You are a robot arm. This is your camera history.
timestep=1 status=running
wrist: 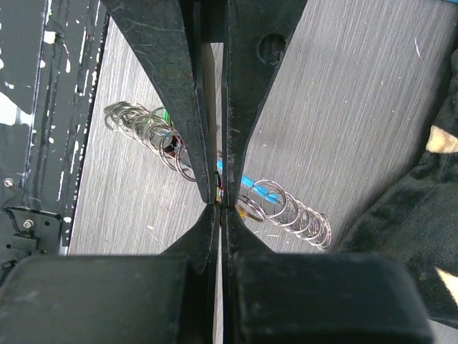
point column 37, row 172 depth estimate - 0.339 m
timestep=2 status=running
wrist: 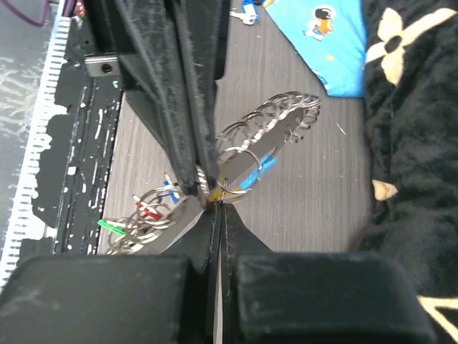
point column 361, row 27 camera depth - 0.508 m
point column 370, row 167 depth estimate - 0.478 m
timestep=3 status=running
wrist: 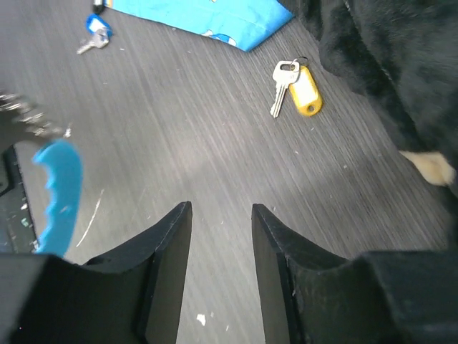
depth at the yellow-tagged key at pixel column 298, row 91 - 0.254 m
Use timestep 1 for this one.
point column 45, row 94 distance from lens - 0.319 m
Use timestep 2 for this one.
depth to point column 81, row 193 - 0.427 m
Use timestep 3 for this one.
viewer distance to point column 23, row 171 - 0.389 m
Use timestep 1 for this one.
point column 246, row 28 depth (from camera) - 0.074 m
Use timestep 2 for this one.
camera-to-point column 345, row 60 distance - 0.492 m
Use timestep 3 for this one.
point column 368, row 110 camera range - 0.234 m
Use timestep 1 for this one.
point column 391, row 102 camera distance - 0.374 m
